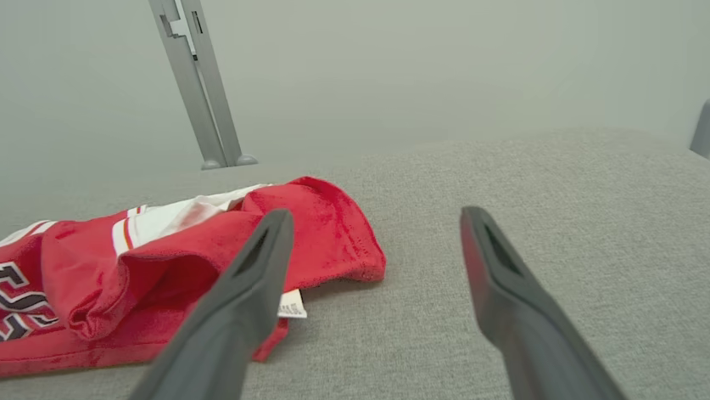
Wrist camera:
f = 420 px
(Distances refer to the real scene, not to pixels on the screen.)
d(pixel [227, 40], pixel [620, 306]) ... 0.670 metres.
d(pixel [598, 275], pixel [73, 126]) ... 0.851 metres.
d(pixel [416, 212], pixel [329, 15]) ... 0.475 metres.
pixel [286, 148] farther than pixel [416, 212] by ... 0.462 metres.
farther from viewpoint pixel [73, 126] vs pixel [620, 306] ... Pixel [73, 126].
sensor-to-pixel [329, 15] distance ... 0.684 metres.
depth of pixel [227, 40] ... 0.695 metres.
